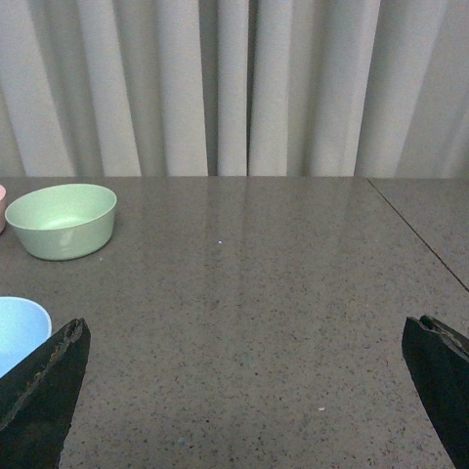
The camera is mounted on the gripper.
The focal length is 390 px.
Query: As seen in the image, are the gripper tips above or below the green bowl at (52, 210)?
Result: below
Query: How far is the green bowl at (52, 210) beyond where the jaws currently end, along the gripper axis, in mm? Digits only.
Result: 357
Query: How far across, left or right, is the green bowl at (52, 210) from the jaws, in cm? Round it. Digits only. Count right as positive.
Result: -20
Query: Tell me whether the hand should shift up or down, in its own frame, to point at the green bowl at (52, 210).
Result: down
